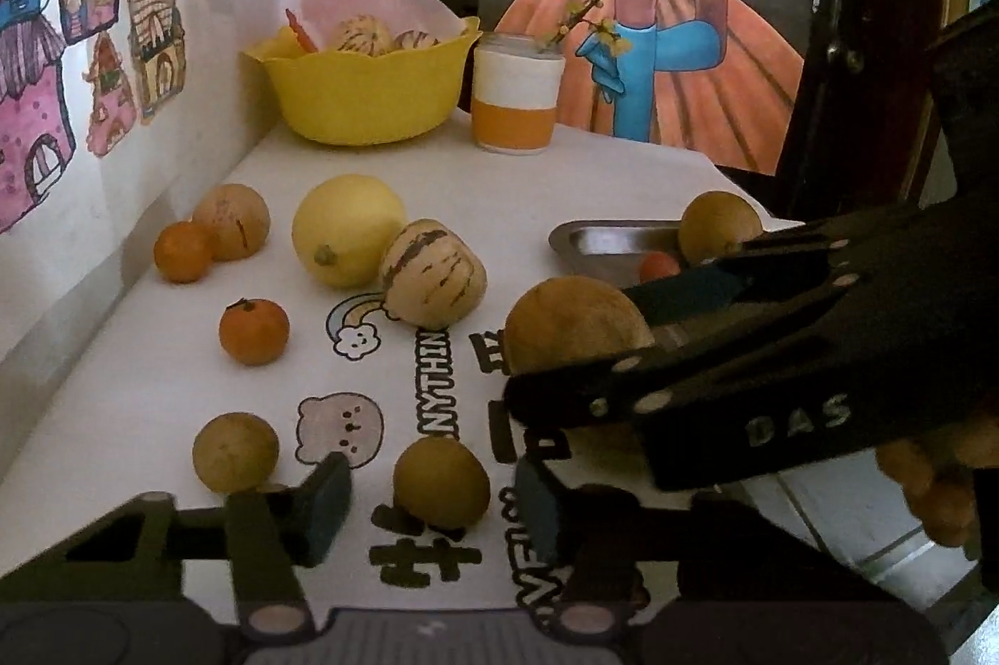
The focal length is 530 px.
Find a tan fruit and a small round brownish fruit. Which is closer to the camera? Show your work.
Tan fruit: pixel (568, 320), depth ≈ 17.3 cm
Small round brownish fruit: pixel (441, 484), depth ≈ 15.0 cm
Comparison: 15.0 < 17.3
Answer: small round brownish fruit
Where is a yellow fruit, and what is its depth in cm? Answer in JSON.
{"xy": [346, 223], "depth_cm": 23.5}
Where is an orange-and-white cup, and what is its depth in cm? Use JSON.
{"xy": [517, 78], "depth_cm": 41.6}
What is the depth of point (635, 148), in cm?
52.9
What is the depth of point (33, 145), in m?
0.152
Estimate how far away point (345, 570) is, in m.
0.144
